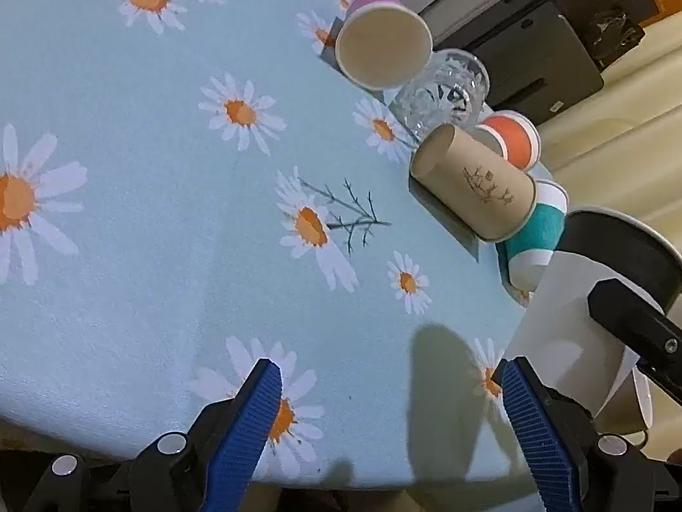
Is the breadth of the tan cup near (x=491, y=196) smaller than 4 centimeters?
No.
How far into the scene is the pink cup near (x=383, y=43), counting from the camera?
28.0 centimeters.
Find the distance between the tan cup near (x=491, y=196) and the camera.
29.5 centimeters.
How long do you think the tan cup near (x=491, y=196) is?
10.3 centimeters.
